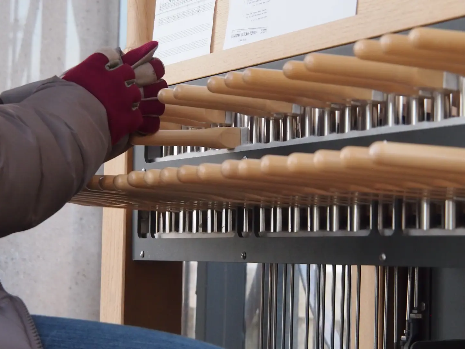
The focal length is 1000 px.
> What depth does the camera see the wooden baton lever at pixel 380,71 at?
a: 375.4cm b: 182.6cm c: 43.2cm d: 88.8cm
d: 88.8cm
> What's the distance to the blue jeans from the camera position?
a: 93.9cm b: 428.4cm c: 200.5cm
a: 93.9cm
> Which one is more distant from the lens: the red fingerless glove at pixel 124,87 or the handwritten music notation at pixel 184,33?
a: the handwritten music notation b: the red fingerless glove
a: the handwritten music notation
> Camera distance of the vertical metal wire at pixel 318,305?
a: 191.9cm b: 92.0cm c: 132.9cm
c: 132.9cm
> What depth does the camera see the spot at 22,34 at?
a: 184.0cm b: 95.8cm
a: 184.0cm
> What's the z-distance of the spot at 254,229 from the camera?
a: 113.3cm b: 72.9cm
a: 113.3cm
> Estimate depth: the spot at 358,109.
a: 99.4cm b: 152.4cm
a: 99.4cm
